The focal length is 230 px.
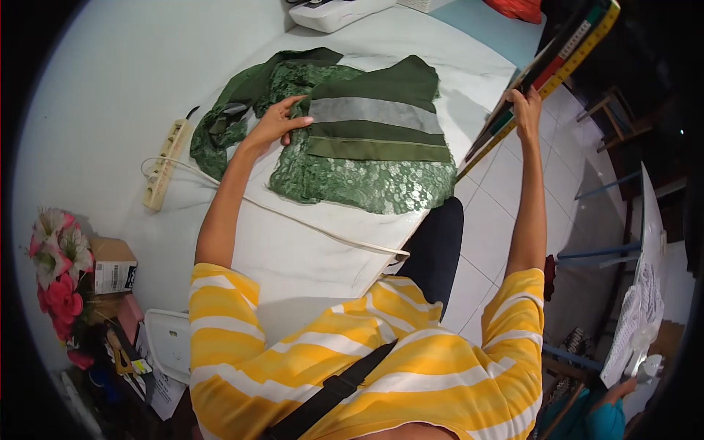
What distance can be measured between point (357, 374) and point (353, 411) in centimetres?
5.8

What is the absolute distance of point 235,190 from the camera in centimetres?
33.4

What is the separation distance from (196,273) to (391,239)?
12.73 inches

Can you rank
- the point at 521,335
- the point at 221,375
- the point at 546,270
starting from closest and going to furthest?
the point at 221,375 < the point at 521,335 < the point at 546,270

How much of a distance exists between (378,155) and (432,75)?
235mm

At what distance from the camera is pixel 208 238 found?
31.3 centimetres

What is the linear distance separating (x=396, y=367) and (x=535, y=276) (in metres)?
0.26

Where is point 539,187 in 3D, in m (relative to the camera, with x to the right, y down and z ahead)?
(0.309, -0.055, 0.287)

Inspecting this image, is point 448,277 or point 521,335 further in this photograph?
point 448,277

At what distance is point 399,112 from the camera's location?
362 millimetres

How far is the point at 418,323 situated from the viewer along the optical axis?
0.38 metres

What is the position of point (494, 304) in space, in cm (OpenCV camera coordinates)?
(22.9, 14.0, 30.7)

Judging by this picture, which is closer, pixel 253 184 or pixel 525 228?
pixel 525 228

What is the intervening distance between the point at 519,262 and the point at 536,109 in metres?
0.27

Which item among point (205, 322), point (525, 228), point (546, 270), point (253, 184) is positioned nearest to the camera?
point (205, 322)

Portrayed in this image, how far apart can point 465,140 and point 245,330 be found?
49.9 cm

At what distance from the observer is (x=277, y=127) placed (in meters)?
0.34

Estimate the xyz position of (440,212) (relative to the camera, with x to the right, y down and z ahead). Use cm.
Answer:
(26.1, -2.4, 67.7)

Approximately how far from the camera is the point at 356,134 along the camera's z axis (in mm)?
368

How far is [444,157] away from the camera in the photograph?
387mm

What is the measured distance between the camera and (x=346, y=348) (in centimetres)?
22.8

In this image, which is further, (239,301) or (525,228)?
(525,228)

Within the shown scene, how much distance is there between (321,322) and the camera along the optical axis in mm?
259
